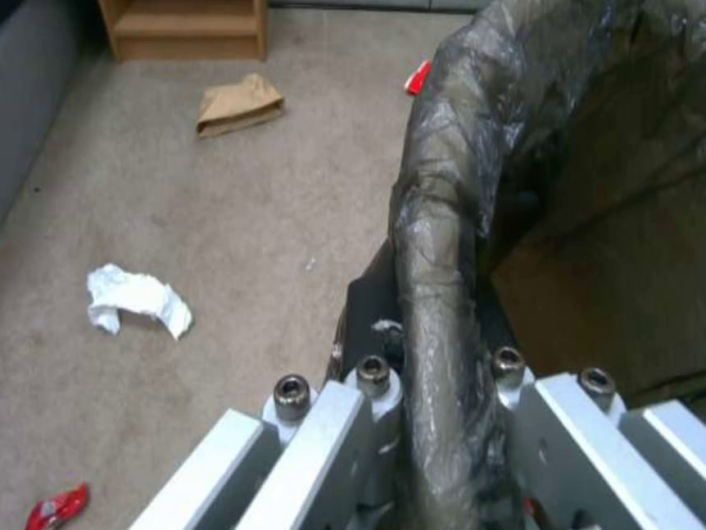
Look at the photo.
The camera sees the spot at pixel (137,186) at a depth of 800 mm.
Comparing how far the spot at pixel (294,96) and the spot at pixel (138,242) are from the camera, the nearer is the spot at pixel (138,242).
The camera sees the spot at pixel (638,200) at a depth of 189 mm.
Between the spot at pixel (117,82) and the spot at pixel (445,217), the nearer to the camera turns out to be the spot at pixel (445,217).
